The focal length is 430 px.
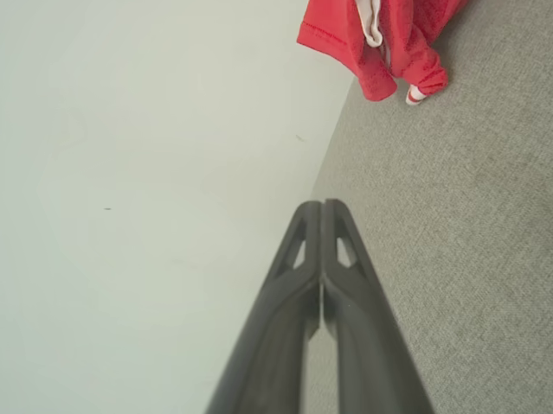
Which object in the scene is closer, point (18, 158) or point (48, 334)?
point (18, 158)

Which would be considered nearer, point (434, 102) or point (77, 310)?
point (434, 102)

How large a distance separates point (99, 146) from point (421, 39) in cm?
51.1

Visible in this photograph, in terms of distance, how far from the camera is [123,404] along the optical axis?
0.862m

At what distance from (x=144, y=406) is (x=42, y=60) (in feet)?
2.119

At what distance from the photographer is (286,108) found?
60.2cm

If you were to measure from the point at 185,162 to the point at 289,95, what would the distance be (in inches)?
7.08

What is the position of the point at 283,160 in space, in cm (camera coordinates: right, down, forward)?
(1.2, -7.1, 63.7)

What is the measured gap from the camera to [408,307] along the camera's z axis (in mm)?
234

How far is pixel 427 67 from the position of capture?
24.3 cm

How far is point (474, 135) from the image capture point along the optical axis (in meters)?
0.214

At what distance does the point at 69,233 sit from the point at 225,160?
267 mm

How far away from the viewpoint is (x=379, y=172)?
320 millimetres

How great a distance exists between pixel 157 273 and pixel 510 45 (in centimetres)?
63.8

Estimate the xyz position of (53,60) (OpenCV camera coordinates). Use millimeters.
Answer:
(-282, -188, 578)

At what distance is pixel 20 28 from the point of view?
22.05 inches

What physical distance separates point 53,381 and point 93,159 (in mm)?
450

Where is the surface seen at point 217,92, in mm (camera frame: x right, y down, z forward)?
(-78, -157, 595)

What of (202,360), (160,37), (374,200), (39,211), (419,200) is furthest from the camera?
(202,360)

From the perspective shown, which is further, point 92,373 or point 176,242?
point 92,373

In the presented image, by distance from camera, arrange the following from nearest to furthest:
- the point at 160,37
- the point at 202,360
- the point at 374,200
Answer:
the point at 374,200, the point at 160,37, the point at 202,360

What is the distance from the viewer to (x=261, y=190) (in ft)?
2.161

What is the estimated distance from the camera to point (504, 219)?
18.1 centimetres
